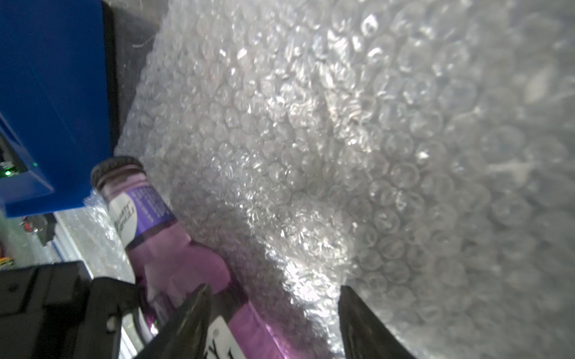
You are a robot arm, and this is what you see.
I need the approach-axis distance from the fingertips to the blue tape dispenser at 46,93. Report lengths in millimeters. I'd say 75mm.
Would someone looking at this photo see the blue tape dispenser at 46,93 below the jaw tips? No.
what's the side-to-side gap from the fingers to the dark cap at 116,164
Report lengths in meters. 0.097m to the left.
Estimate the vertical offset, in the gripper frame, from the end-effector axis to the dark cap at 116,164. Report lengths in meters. Move the gripper 0.042m up.
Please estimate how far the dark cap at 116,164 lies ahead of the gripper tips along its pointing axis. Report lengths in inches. Approx. 1.9in.
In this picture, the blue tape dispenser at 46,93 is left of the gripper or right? That's left.
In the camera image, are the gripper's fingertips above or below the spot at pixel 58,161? In the camera image, the gripper's fingertips are below the spot at pixel 58,161.
